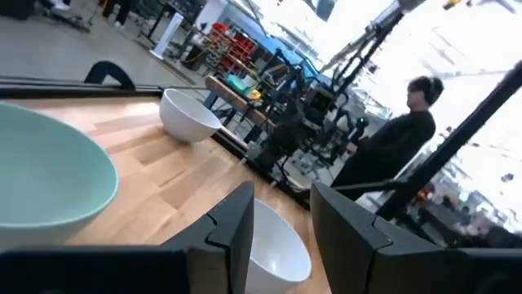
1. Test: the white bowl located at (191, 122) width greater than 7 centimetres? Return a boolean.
True
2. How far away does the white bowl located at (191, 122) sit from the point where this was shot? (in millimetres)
About 565 millimetres.
